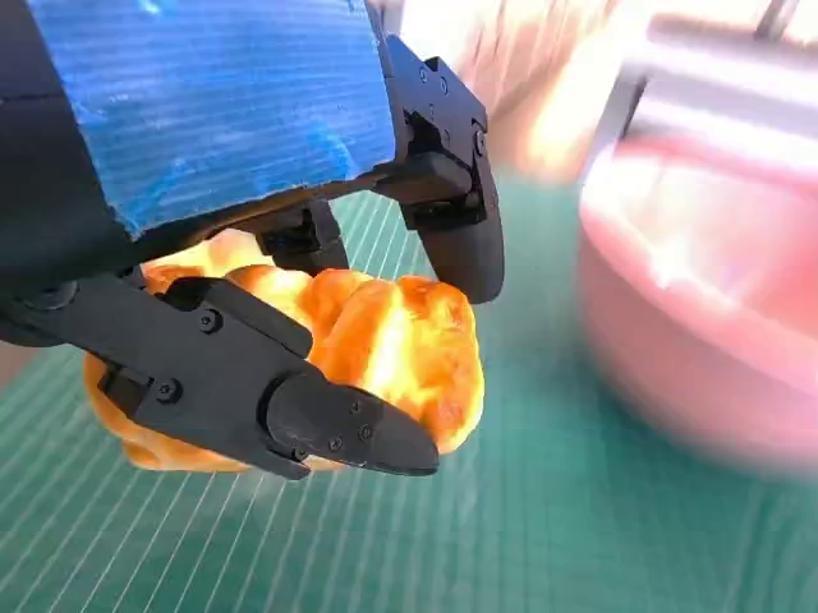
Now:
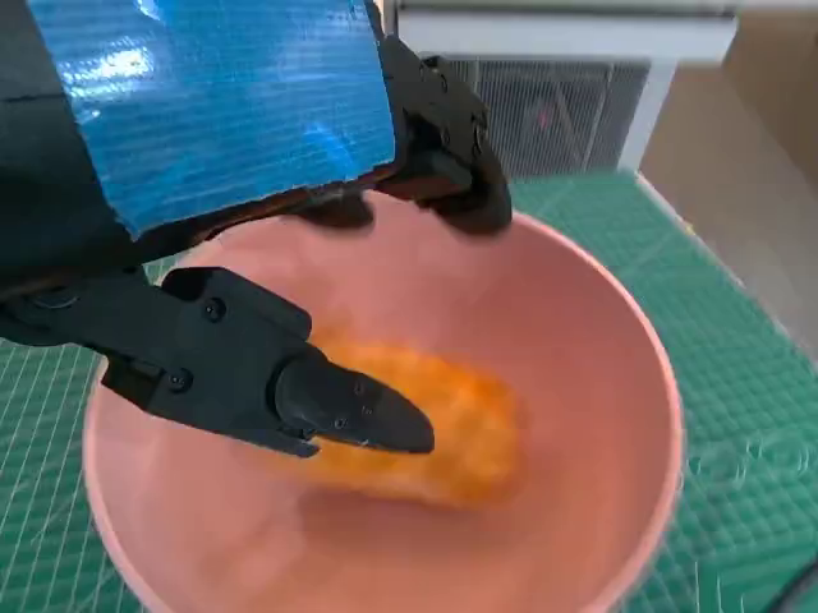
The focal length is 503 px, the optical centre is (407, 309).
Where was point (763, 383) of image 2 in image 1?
out of view
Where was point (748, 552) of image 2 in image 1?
out of view
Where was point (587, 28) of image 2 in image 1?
out of view
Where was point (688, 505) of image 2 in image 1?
out of view
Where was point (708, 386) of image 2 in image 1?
out of view
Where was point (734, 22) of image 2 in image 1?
out of view
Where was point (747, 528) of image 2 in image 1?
out of view
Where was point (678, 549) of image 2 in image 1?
out of view
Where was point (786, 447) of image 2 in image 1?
out of view
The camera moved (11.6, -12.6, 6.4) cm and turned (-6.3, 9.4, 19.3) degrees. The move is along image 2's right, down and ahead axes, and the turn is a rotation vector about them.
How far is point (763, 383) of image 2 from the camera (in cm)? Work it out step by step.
Match in image 1: out of view, so can't triangulate
Depth by eye ≈ 28.7 cm
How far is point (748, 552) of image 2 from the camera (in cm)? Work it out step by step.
Match in image 1: out of view, so can't triangulate
Depth by eye ≈ 22.2 cm
